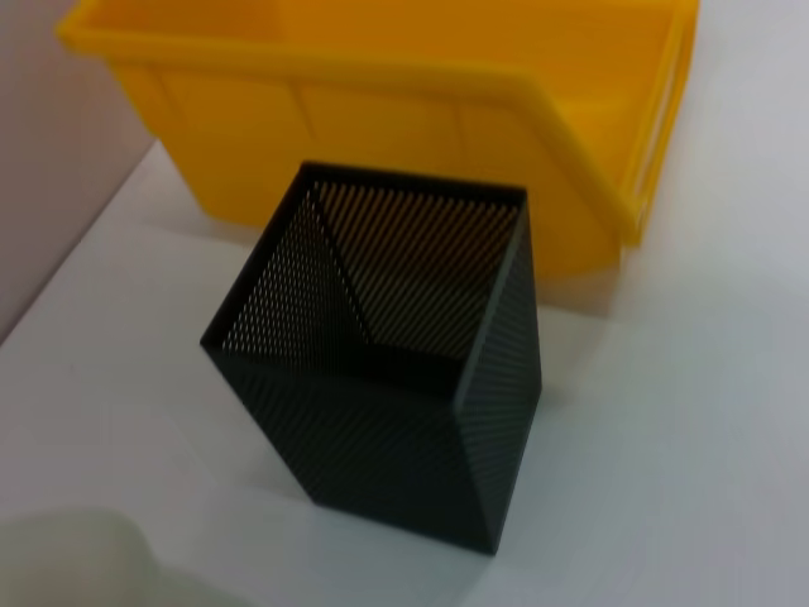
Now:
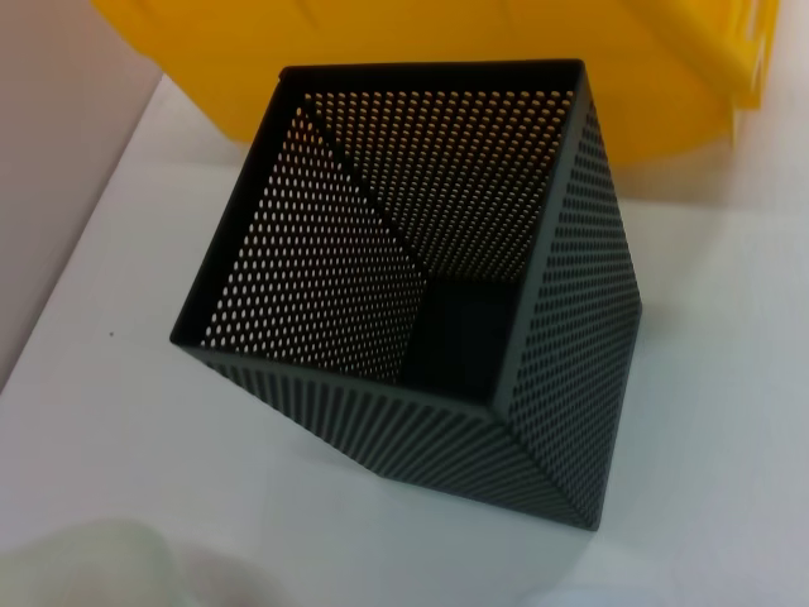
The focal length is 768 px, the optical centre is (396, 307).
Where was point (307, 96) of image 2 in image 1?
[316, 184]
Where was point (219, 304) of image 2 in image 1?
[234, 324]
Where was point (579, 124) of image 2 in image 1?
[518, 236]
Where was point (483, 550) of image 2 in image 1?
[399, 570]
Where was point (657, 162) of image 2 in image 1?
[561, 279]
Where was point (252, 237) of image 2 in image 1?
[263, 279]
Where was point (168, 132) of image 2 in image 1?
[148, 200]
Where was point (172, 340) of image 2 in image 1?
[202, 343]
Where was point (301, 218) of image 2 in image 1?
[296, 274]
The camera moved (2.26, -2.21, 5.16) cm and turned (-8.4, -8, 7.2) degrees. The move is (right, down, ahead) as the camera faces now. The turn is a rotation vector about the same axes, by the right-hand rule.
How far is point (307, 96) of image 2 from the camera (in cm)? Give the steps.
Same point in image 1: (316, 184)
Lens distortion: small
Without the rotation = (316, 184) rotated by (8.4, 8, -7.2) degrees = (400, 71)
Parallax in x = 400 - 307 = 93 px
Pixels from centre = 400 - 396 = 4 px
Depth = (focal length × move right - pixels from centre × move ahead) / parallax = (768 × 2.26 - 4 × 5.16) / 93 = (1735.68 - 20.64) / 93 = 1715.04 / 93 = 18.4 cm
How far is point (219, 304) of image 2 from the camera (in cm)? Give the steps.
Same point in image 1: (234, 324)
Lens distortion: small
Without the rotation = (234, 324) rotated by (8.4, 8, -7.2) degrees = (339, 225)
Parallax in x = 339 - 219 = 120 px
Pixels from centre = 339 - 396 = -57 px
Depth = (focal length × move right - pixels from centre × move ahead) / parallax = (768 × 2.26 - (-57) × 5.16) / 120 = (1735.68 - (-294.12)) / 120 = 2029.8 / 120 = 16.9 cm
